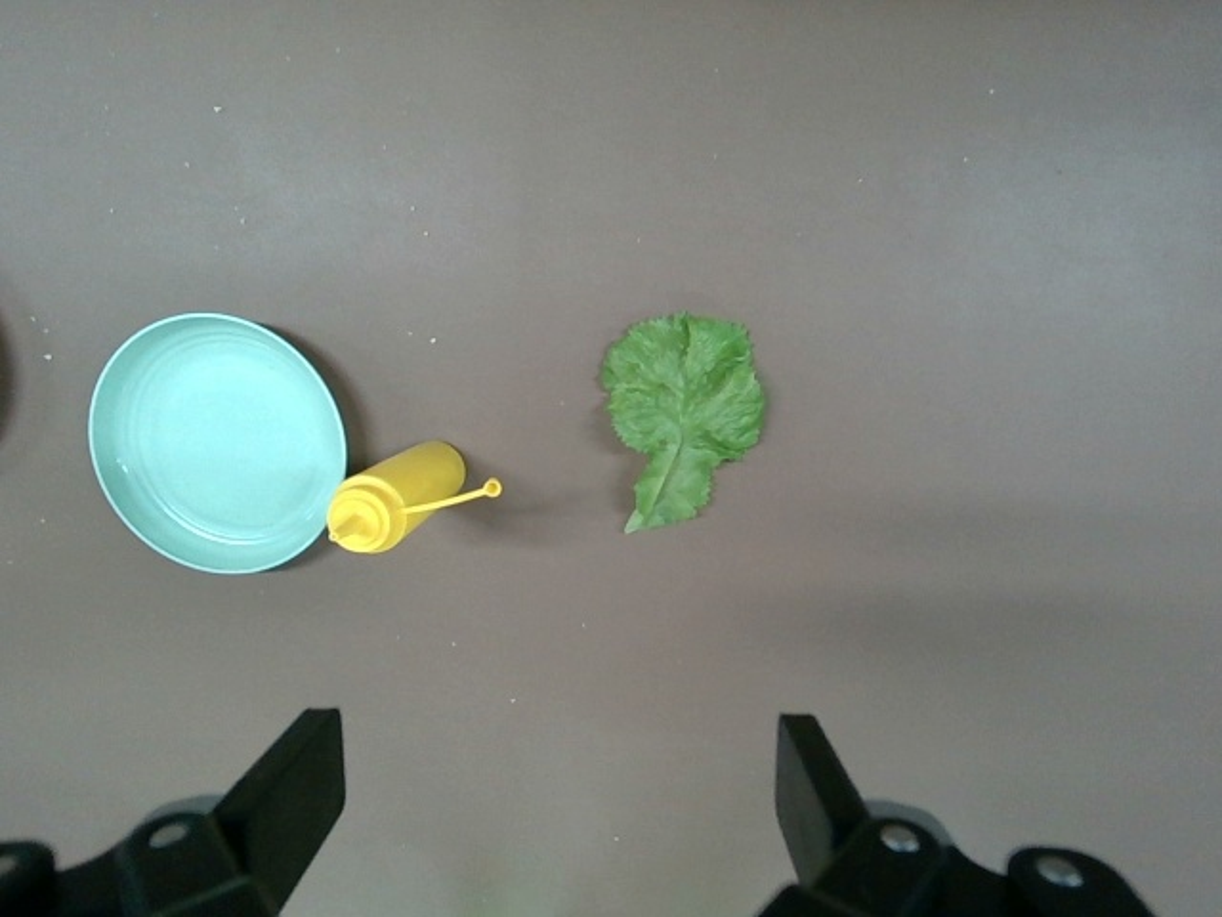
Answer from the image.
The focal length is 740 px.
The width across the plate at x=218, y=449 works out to 0.196 meters.
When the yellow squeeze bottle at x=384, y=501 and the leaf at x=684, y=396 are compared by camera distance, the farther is the leaf.
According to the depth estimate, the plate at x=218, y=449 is 0.573 meters from the camera.
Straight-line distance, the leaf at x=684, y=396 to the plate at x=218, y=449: 0.363 meters.
